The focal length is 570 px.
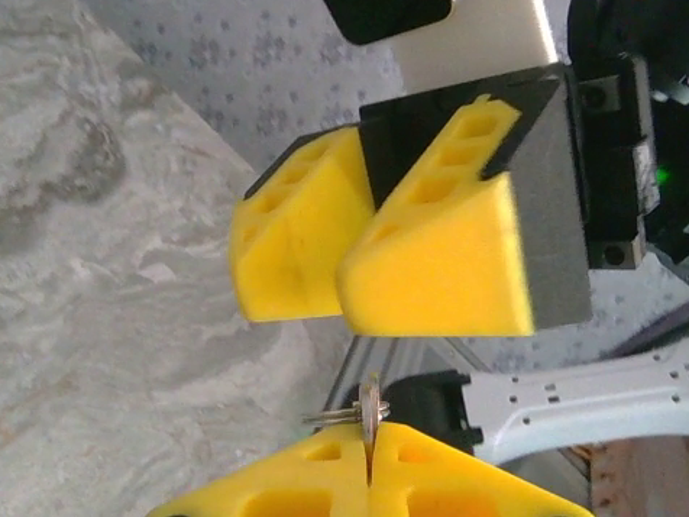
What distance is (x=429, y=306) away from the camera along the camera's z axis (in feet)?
0.364

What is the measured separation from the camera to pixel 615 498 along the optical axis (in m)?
0.743

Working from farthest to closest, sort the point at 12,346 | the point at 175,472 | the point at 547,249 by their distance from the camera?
1. the point at 175,472
2. the point at 12,346
3. the point at 547,249

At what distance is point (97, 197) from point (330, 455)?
48.7 cm

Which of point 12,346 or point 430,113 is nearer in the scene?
point 430,113

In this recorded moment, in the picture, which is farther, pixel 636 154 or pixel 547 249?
pixel 636 154

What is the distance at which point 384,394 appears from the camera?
0.466m

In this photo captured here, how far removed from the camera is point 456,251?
108 millimetres

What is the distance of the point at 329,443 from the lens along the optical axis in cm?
8.3

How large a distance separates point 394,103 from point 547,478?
27.53 inches

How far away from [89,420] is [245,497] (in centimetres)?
37.8

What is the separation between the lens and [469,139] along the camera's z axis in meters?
0.127

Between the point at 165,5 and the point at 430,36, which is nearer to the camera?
the point at 430,36

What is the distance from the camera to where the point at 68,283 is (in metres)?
0.445

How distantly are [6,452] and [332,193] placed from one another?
12.43 inches

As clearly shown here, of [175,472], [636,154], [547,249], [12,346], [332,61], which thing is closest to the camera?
[547,249]

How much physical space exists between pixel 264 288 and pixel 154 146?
509mm

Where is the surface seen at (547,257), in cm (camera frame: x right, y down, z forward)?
(4.3, 0.0, 12.0)

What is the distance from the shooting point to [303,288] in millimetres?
147

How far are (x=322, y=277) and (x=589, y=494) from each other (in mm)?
781

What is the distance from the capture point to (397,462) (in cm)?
7.6

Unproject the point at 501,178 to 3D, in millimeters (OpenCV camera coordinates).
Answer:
(30, -15, 107)

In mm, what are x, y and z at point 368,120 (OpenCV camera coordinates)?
(8, -43, 176)
